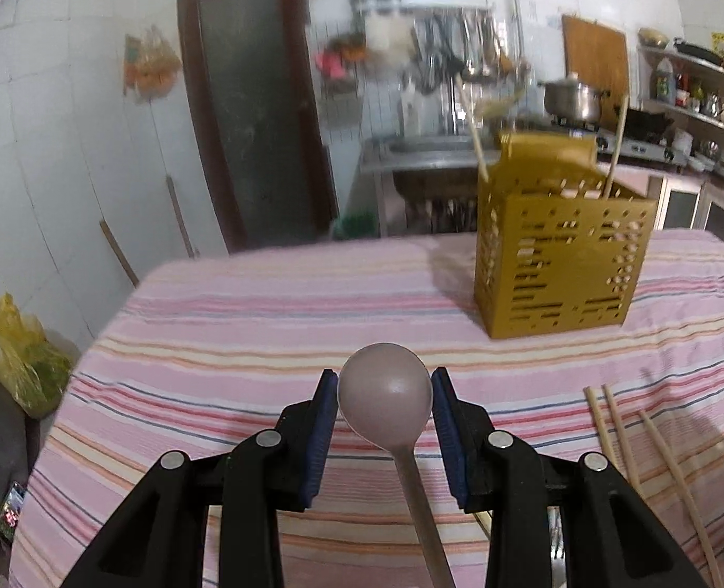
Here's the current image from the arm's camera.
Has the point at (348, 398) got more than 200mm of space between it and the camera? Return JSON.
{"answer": false}
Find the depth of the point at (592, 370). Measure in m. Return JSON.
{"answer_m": 0.214}
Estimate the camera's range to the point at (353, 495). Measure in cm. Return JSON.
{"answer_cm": 17.3}
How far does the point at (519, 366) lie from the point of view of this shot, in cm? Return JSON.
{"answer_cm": 23.5}
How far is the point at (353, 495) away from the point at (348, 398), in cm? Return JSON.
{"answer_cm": 10.1}
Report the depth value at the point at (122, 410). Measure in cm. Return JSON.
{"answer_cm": 23.4}
